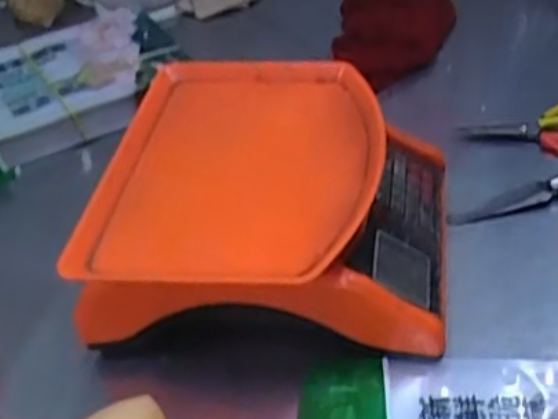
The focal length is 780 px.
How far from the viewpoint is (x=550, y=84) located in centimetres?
99.1

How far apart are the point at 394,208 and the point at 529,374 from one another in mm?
177

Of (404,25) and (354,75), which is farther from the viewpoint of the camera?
(404,25)

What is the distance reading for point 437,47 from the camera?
973mm

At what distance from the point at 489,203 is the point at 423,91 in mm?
296

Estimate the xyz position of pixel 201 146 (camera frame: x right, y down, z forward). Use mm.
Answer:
(-65, -54, 682)

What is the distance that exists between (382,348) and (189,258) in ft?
0.54

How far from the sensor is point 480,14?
3.215 feet

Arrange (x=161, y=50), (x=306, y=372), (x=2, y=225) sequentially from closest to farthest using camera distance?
1. (x=306, y=372)
2. (x=2, y=225)
3. (x=161, y=50)

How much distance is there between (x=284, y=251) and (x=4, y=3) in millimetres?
732

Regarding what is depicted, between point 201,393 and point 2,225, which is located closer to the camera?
point 201,393

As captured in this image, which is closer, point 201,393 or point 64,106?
point 201,393

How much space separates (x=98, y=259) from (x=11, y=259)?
10.47 inches

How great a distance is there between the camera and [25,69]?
951 millimetres

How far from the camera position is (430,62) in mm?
978

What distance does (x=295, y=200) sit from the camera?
2.063 ft

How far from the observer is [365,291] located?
0.58 meters

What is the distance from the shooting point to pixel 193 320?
65.9 centimetres

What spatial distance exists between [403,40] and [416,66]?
0.177 feet

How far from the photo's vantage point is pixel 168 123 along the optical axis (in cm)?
69.6

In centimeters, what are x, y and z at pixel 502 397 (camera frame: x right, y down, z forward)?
(16.5, 14.0, 57.2)

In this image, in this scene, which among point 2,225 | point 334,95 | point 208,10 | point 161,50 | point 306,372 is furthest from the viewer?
point 208,10

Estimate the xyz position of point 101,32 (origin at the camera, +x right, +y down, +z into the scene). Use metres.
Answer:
(-0.221, -0.222, 1.005)
